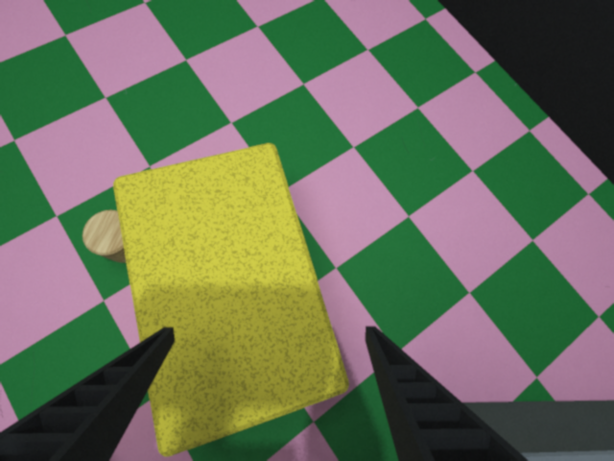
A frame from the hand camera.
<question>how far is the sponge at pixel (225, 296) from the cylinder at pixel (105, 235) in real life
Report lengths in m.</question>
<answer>0.069 m.</answer>
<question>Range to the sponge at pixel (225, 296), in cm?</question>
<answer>13.2 cm.</answer>
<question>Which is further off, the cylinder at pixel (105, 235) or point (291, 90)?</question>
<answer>Point (291, 90).</answer>
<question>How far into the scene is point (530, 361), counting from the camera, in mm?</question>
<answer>175 mm.</answer>
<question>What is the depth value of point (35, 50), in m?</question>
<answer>0.201 m.</answer>
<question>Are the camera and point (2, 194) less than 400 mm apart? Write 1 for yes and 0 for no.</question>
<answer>1</answer>
